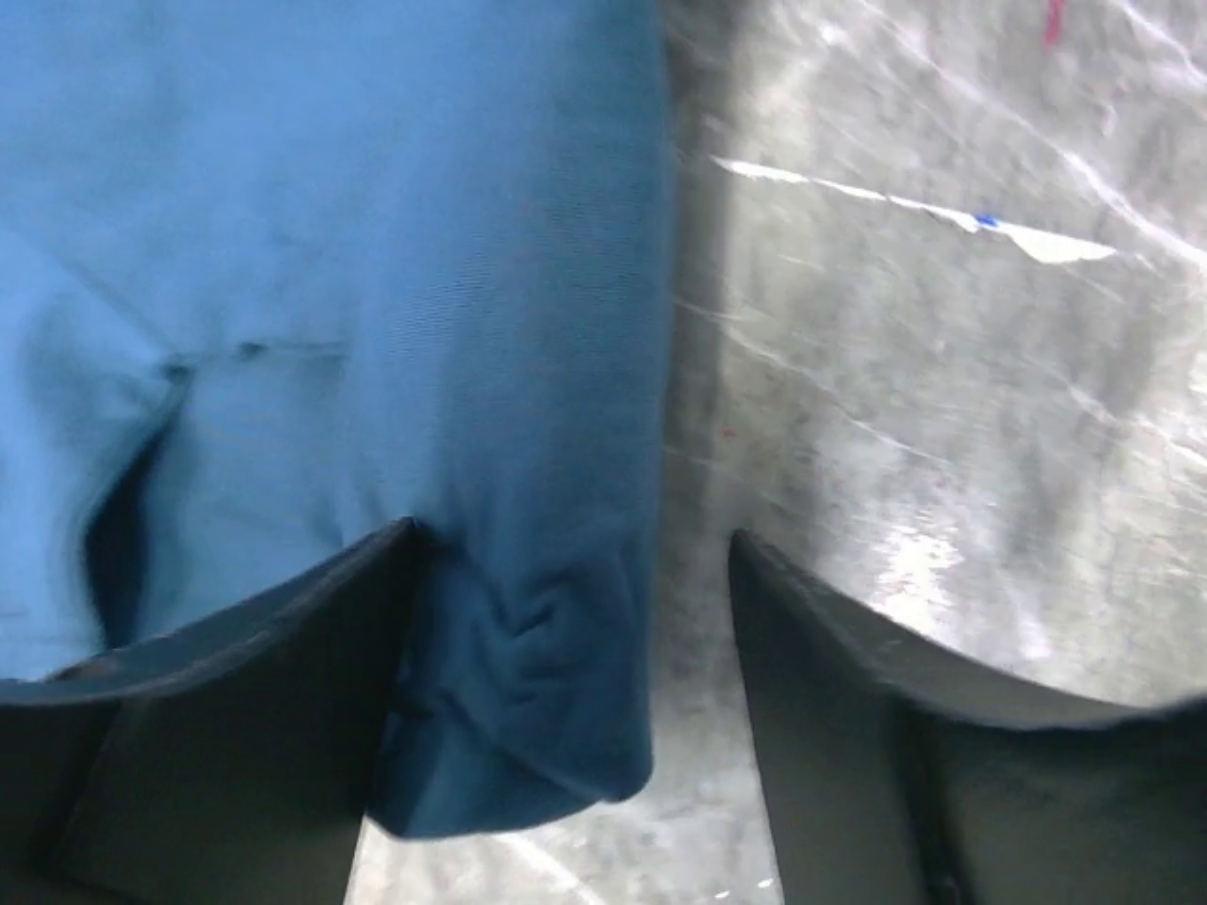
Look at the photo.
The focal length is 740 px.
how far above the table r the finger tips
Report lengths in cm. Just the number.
2.9
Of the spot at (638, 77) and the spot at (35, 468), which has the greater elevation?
spot at (638, 77)
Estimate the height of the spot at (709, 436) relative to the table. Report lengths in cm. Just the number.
0.0
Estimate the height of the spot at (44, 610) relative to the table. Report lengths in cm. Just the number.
1.9
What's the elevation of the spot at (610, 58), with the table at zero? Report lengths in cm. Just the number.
4.5
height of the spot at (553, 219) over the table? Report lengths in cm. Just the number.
4.7
